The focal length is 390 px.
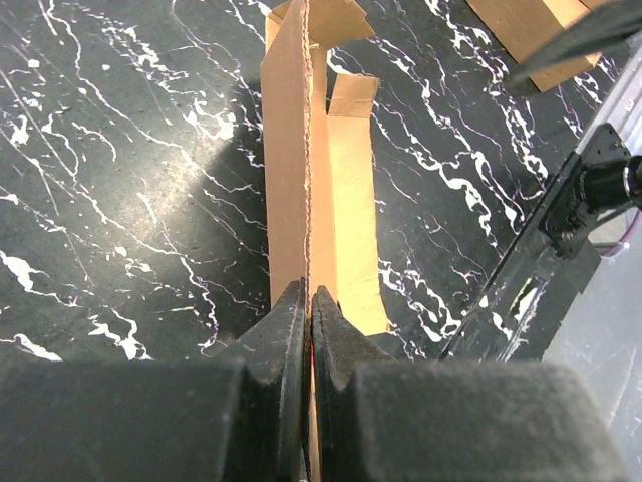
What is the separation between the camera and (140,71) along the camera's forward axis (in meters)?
0.319

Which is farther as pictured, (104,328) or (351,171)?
(351,171)

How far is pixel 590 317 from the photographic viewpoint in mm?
513

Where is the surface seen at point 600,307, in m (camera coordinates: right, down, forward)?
(0.385, 0.086, 0.522)

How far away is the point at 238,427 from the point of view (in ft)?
0.126

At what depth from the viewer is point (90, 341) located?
29.8 cm

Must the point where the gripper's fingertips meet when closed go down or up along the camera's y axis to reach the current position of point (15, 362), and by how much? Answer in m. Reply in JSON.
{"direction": "down", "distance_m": 0.066}

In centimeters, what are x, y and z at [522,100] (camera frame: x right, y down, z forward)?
(25.8, -17.7, 48.2)

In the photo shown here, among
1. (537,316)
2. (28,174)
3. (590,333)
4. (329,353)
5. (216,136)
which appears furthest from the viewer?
(590,333)

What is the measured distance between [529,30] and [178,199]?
1.416 ft

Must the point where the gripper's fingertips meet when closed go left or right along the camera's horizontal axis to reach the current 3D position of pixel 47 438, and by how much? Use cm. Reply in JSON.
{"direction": "left", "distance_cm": 1.8}

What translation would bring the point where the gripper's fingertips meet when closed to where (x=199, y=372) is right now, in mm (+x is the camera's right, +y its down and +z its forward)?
(-8, -8, -117)

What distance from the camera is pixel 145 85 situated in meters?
0.320

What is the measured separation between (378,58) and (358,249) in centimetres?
20.1

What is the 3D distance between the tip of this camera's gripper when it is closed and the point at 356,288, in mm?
235

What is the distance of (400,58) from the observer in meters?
0.416

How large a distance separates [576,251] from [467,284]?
0.591 ft

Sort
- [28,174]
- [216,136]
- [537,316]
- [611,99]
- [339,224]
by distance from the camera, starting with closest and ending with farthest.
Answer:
[28,174]
[216,136]
[339,224]
[537,316]
[611,99]

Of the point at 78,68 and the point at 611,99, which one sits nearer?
the point at 78,68

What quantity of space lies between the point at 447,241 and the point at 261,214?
210 mm

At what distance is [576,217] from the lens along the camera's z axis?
0.493 metres

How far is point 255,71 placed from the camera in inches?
13.99

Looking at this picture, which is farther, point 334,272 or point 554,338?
point 554,338

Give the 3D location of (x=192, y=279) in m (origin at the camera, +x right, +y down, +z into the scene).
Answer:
(-0.101, 0.030, 0.328)

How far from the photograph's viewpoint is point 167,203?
32.3 cm

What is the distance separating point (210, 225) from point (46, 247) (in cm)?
12.1
